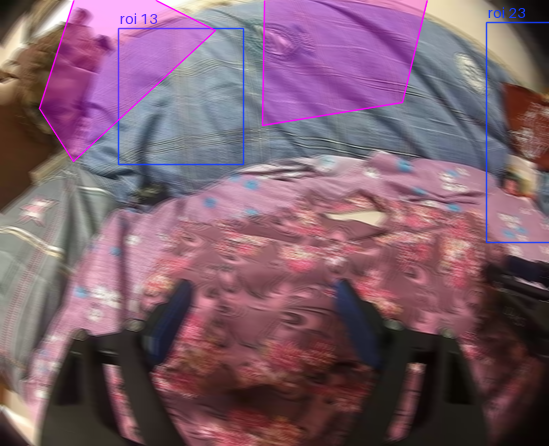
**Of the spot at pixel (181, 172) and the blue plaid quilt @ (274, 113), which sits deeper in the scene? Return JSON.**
{"value": "spot at pixel (181, 172)"}

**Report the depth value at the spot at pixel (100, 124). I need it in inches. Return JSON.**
{"value_in": 13.6}

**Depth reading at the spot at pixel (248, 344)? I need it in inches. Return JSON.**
{"value_in": 4.8}

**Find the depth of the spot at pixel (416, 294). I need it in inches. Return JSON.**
{"value_in": 5.1}

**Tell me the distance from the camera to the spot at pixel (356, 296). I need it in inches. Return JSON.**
{"value_in": 3.6}

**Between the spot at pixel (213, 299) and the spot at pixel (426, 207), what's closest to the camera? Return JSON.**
{"value": "spot at pixel (213, 299)"}

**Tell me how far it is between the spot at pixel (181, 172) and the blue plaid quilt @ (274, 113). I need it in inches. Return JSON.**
{"value_in": 8.0}

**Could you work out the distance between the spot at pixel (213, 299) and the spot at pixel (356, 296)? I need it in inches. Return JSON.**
{"value_in": 4.0}

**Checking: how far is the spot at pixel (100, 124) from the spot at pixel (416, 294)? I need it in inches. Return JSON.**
{"value_in": 24.8}

